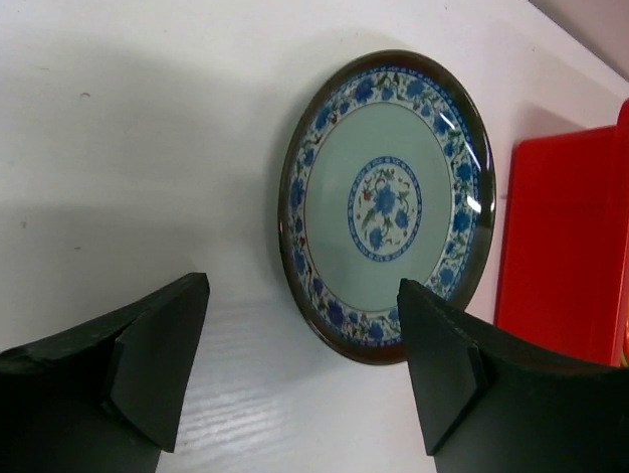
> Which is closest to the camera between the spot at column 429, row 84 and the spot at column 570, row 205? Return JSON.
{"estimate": "spot at column 429, row 84"}
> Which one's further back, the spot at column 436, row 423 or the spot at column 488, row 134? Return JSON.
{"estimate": "spot at column 488, row 134"}
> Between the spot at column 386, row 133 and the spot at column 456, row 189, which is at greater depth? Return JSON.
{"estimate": "spot at column 456, row 189"}
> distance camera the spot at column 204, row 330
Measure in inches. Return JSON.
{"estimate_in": 6.0}
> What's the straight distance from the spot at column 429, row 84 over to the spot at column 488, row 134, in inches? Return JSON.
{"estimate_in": 3.0}
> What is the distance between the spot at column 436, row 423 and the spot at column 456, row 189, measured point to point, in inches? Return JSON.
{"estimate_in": 6.2}
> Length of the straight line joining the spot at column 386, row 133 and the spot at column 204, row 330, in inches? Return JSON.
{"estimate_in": 4.9}
